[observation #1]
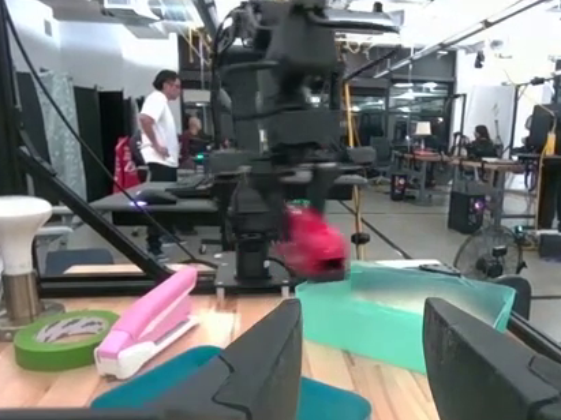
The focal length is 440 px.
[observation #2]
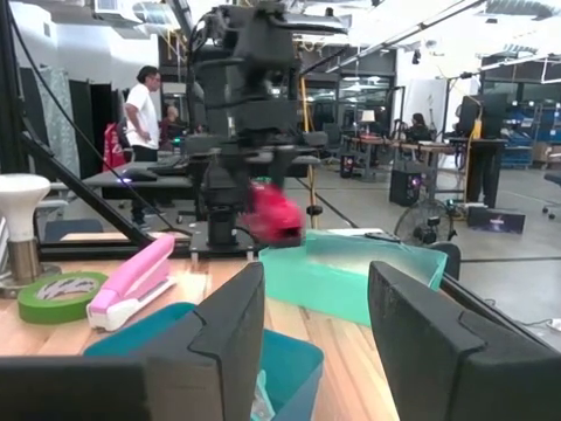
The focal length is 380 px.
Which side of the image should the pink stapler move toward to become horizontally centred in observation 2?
Right

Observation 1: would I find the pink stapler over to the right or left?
Left

